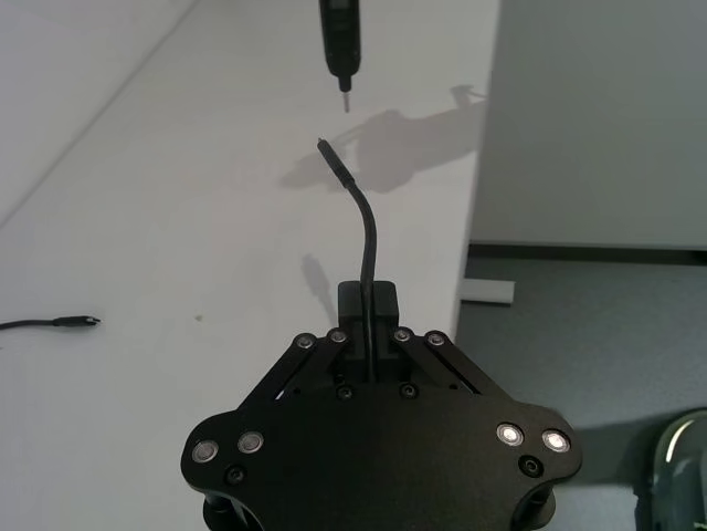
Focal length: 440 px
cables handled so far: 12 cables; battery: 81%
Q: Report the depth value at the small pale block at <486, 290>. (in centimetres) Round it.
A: 134 cm
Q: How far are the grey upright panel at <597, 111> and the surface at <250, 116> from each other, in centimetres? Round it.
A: 77 cm
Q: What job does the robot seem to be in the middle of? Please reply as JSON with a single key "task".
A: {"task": "handling a thin black cable, apparently lining its end up with a dark handheld tool or device"}
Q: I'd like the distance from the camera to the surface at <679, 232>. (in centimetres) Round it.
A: 112 cm
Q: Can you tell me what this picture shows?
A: A black gripper holds a dark cable over a white surface, with a dark pen-like object ahead of it, another cable end at the left and a grey floor at the right.
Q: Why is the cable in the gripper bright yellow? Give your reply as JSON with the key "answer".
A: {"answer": "The cable in the gripper isn't yellow; it is black."}
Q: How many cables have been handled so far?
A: So far, 12 cables have been handled.
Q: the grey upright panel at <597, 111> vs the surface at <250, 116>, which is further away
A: the grey upright panel at <597, 111>
